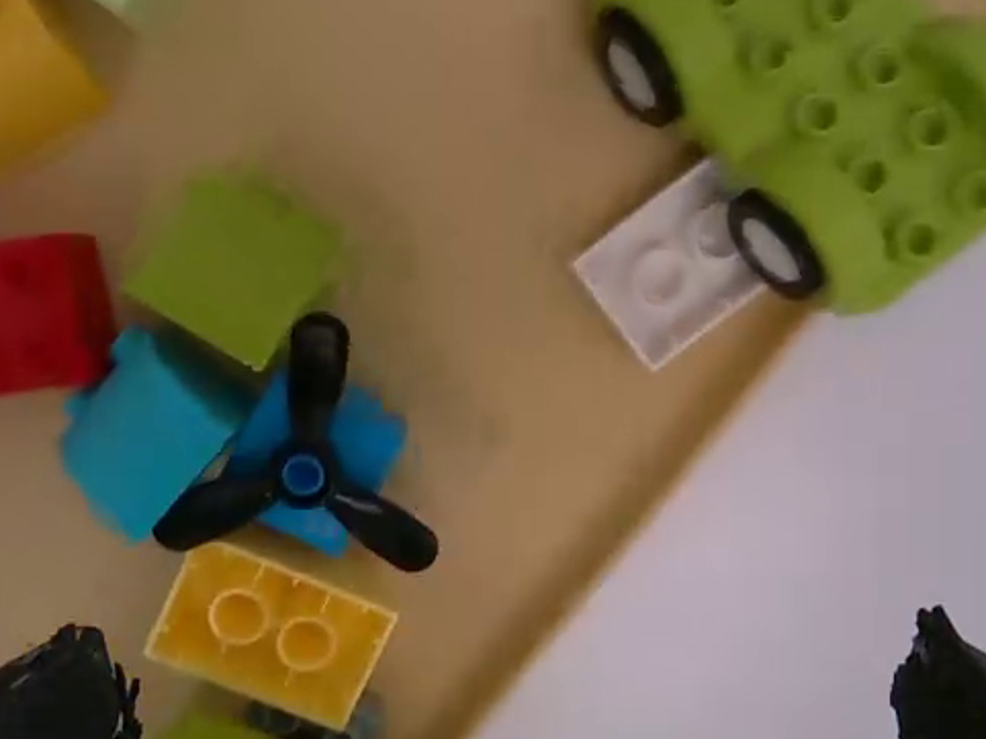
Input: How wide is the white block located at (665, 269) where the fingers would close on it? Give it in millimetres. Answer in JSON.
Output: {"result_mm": 35}
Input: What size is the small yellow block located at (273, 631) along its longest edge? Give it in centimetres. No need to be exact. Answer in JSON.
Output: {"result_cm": 5}
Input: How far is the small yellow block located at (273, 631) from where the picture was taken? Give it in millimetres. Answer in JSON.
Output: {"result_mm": 179}
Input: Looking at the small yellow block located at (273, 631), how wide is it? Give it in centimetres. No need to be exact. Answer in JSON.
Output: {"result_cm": 3}
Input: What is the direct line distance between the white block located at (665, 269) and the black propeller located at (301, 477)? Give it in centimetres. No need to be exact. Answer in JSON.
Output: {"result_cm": 9}
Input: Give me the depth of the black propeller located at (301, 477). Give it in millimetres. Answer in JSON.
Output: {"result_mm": 168}
